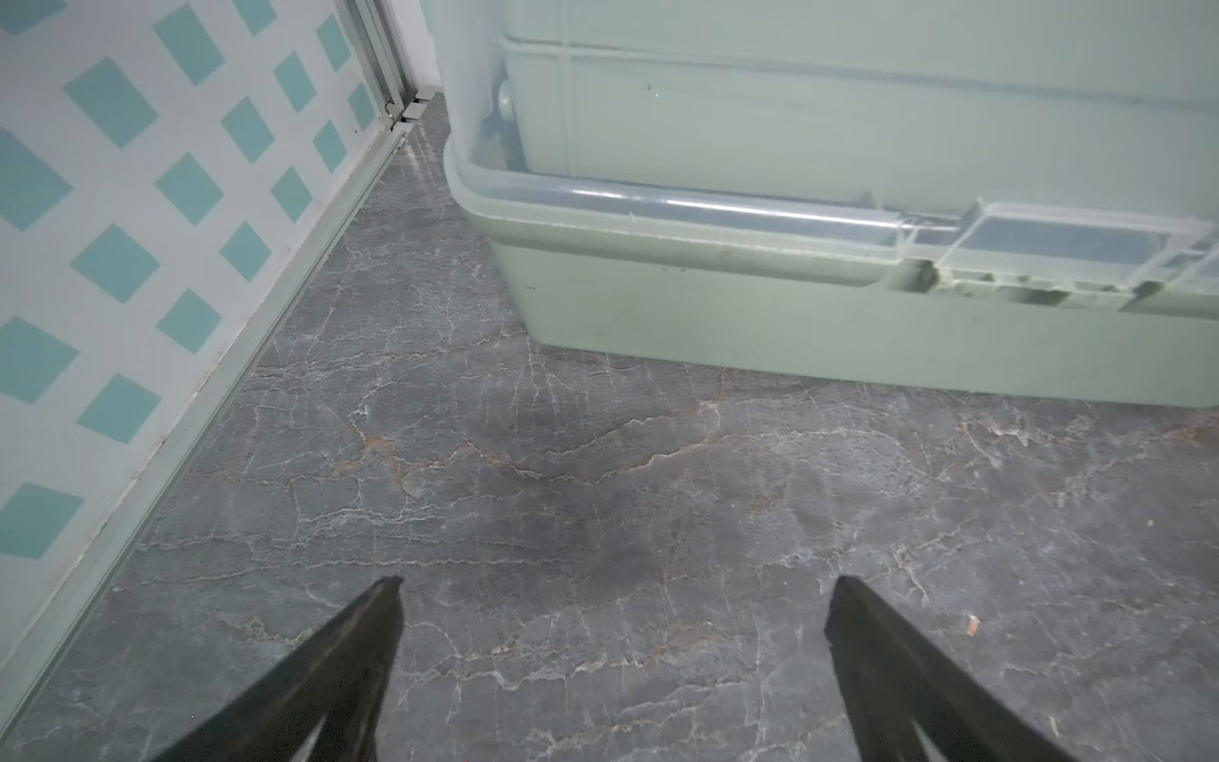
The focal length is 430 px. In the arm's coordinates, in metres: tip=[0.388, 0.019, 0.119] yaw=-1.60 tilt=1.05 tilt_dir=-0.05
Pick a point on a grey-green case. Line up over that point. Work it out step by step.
Grey-green case: pixel (793, 318)
Spot straight below the gripper: (608, 639)
Gap right in the picture ≈ 0.082 m
Gap up in the picture ≈ 0.112 m
Picture right, in the arm's axes = (cos(yaw), sin(yaw)) = (cos(-1.60), sin(-1.60)) = (-0.029, -1.000)
Picture up, in the arm's axes = (-sin(yaw), cos(yaw)) = (1.000, -0.029)
Move = gap right × picture right + gap up × picture up = 0.082 × (-0.029, -1.000) + 0.112 × (1.000, -0.029) = (0.110, -0.085) m
Goal = tip + move = (0.388, 0.019) + (0.110, -0.085) = (0.498, -0.066) m
Distance to move = √(0.110² + (-0.085)²) = 0.139 m
Lined up before moving (within 0.02 m)? 0.139 ≥ 0.02, so no
